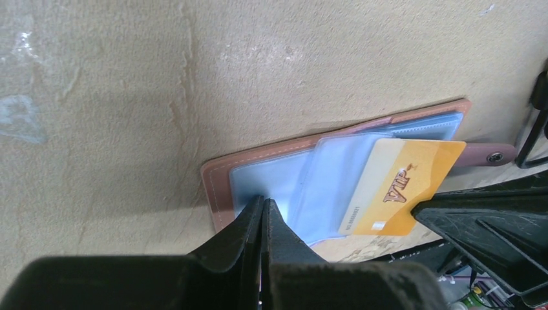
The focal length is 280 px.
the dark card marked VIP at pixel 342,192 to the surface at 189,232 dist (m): not found
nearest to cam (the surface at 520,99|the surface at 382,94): surface at 382,94
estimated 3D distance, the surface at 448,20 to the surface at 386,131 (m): 0.06
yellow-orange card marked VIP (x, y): 404,187
